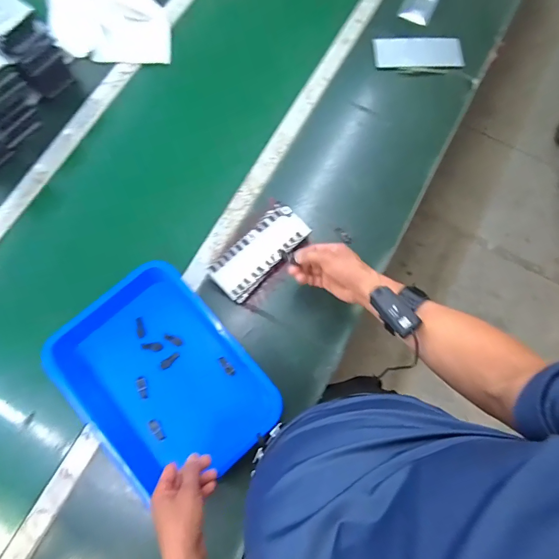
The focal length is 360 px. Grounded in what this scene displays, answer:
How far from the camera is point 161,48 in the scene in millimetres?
831

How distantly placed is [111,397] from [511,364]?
60.5cm

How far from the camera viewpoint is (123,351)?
65.3 cm

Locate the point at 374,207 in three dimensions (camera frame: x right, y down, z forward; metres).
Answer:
(0.266, -0.202, 1.009)

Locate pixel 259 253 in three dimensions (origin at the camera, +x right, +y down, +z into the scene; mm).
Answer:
(-37, -49, 683)

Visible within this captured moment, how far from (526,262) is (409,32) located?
123.0cm

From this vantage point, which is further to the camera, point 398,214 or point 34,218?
point 398,214

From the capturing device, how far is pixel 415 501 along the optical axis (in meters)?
0.256

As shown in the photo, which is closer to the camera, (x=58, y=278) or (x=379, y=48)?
(x=58, y=278)

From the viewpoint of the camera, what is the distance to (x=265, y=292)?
0.697 meters

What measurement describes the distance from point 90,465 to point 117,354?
7.29 inches

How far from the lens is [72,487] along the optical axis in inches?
23.60

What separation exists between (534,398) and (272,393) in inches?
16.07

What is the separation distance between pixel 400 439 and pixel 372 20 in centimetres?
91.9

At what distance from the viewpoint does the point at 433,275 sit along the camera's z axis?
58.91 inches

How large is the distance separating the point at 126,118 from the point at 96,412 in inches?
25.00

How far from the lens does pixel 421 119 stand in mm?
859

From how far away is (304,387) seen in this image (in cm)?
64.7

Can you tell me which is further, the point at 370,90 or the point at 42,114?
the point at 370,90

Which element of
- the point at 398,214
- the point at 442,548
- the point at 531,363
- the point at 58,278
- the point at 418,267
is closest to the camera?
the point at 442,548

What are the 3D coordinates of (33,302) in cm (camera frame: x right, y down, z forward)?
(-48.3, 4.5, 70.8)

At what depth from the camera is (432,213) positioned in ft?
4.807

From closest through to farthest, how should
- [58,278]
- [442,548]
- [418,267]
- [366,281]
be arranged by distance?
[442,548] → [366,281] → [58,278] → [418,267]
